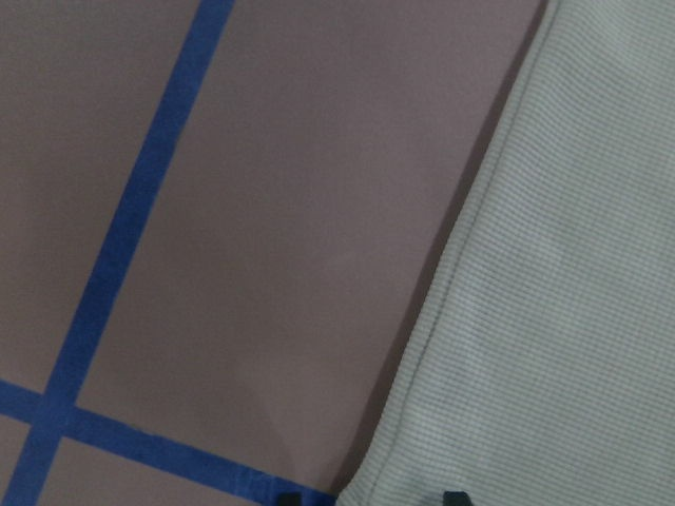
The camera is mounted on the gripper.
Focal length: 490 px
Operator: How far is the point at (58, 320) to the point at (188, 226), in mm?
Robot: 49 mm
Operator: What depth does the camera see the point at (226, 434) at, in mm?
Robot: 152 mm
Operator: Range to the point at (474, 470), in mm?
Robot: 155 mm
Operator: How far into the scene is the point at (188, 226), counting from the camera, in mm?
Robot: 152 mm
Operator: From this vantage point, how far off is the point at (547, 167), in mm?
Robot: 160 mm
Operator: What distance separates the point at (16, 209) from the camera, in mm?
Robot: 148 mm
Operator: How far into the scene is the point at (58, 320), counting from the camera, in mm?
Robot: 149 mm
